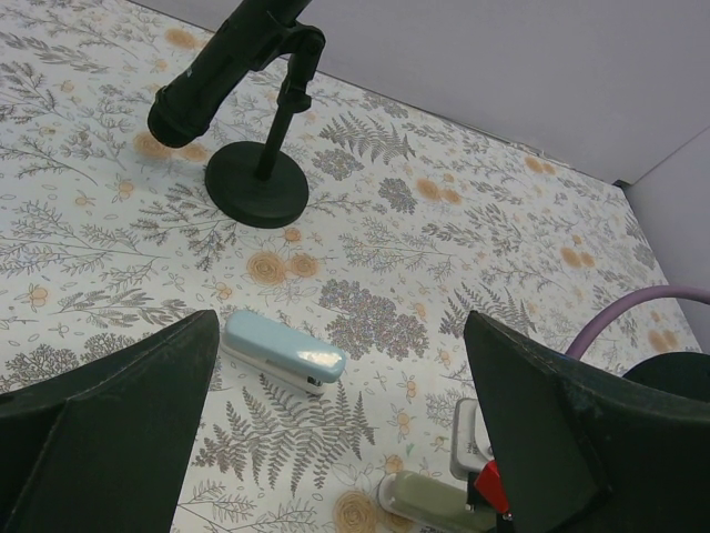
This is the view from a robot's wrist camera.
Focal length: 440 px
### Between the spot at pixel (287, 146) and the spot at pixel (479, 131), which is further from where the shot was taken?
the spot at pixel (479, 131)

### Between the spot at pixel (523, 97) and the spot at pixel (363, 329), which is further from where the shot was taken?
the spot at pixel (523, 97)

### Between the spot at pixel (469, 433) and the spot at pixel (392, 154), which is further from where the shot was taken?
the spot at pixel (392, 154)

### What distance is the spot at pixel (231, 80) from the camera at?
around 34.8 cm

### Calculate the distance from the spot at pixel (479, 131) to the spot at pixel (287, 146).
around 41.9 cm

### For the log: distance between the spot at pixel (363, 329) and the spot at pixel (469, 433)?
around 22.1 cm

